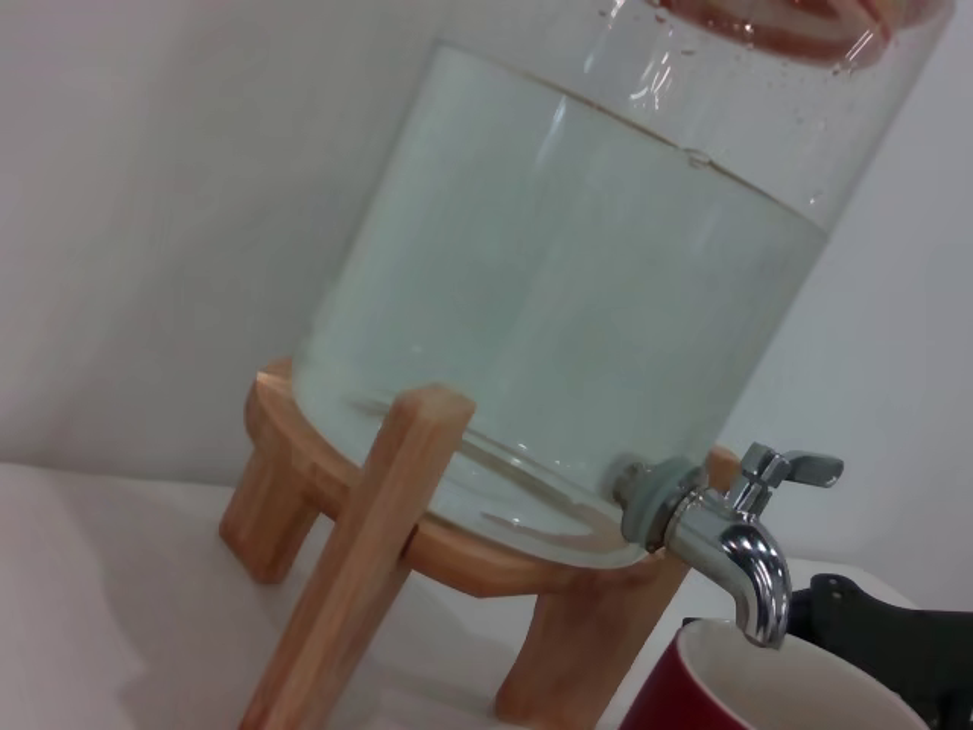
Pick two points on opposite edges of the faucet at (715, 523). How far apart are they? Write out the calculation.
True span ≈ 5.0 cm
Endpoints: (613, 488), (777, 545)
Span in pixels = √((777 − 613)² + (545 − 488)²) = 174 px
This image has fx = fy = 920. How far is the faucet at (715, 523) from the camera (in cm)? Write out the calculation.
Distance from the camera = focal length × true span / span in pixels = 920 × 5.0 / 174 = 26.4 cm
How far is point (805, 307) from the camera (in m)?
0.64
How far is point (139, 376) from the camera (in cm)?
41.1
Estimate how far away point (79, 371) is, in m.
0.40
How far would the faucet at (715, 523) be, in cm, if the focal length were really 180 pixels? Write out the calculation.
Distance from the camera = focal length × true span / span in pixels = 180 × 5.0 / 174 = 5.2 cm
